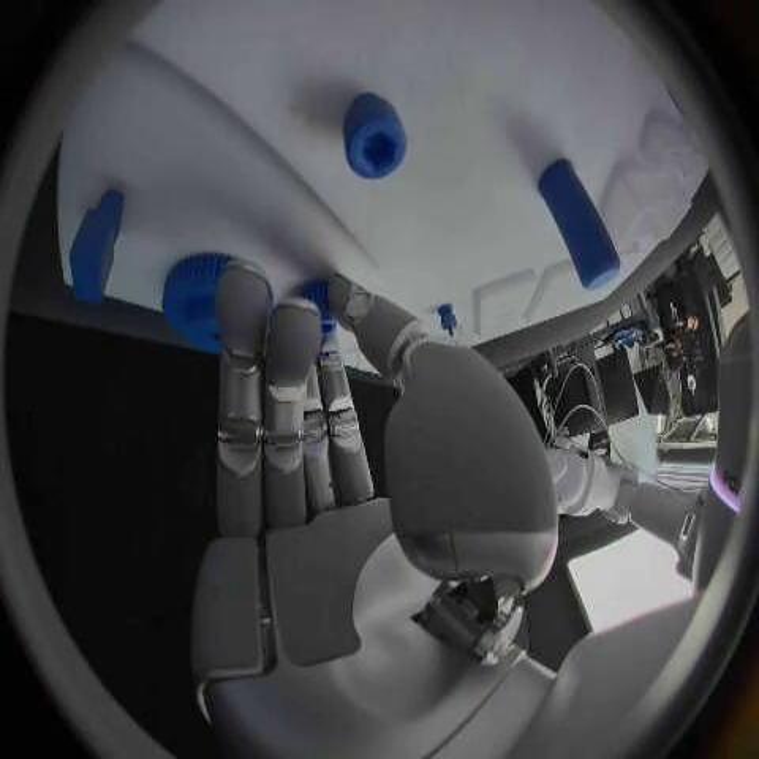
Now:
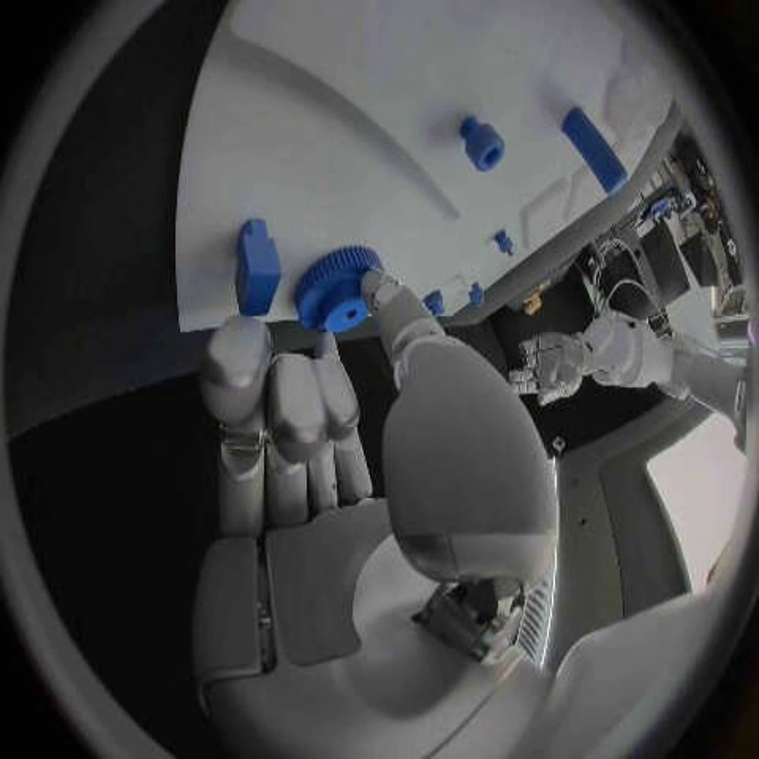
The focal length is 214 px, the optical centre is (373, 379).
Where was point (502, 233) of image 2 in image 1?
[447, 307]
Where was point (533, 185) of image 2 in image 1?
[494, 264]
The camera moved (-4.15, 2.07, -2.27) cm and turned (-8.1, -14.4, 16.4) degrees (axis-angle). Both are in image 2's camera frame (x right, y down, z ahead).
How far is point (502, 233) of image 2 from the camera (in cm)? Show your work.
In image 1: (447, 307)
Lens distortion: too large to triangulate
Estimated depth: about 16.3 cm
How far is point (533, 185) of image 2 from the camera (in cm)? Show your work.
In image 1: (494, 264)
Lens distortion: too large to triangulate
Estimated depth: about 11.3 cm
